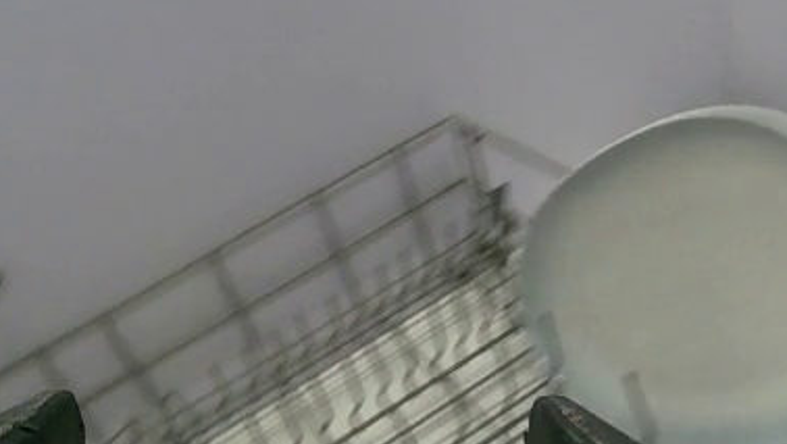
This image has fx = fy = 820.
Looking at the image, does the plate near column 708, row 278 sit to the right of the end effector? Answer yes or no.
yes

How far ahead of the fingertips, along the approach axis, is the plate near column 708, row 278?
about 23.2 centimeters

